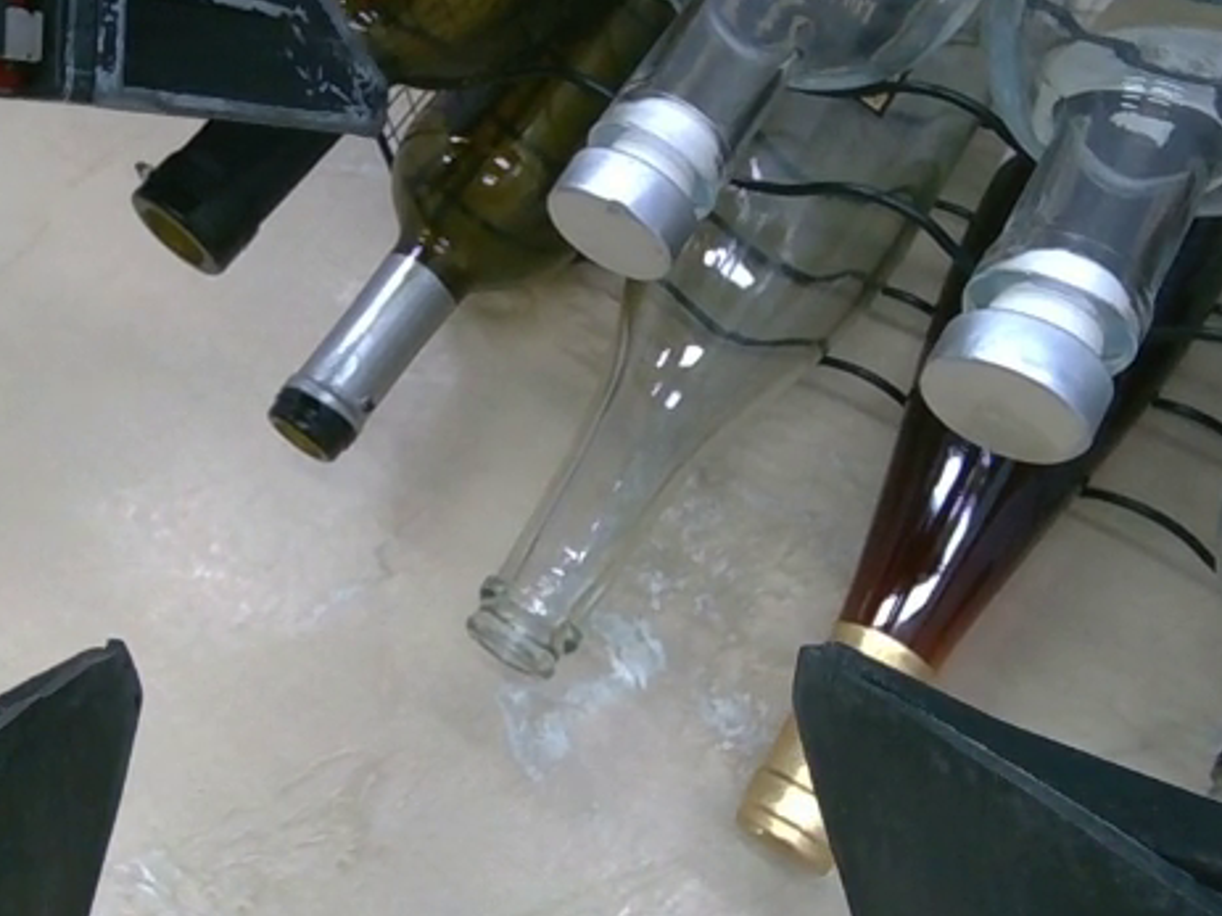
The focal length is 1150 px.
Query: Depth of the silver cap at pixel (x=1017, y=384) from the viewer (cm)? A rough figure will do.
Result: about 21 cm
Query: How wide does the hand have to open to take the silver cap at pixel (x=1017, y=384) (cm)? A rough figure will do.
Result: about 3 cm
Query: how far is the silver cap at pixel (x=1017, y=384) from the wine bottle at pixel (x=489, y=146) in real life
Use cm. A rough figure will do.
Result: about 21 cm
